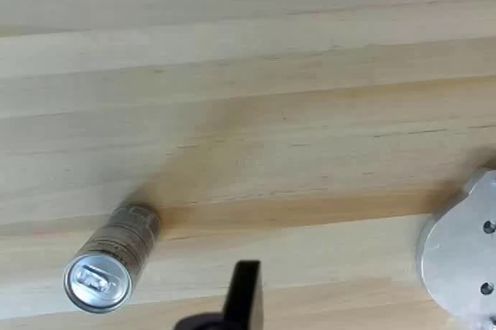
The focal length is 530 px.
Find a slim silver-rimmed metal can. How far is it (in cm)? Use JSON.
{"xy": [105, 267], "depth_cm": 40.4}
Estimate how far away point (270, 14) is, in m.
0.479
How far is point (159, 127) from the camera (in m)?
0.502
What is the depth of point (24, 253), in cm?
53.0
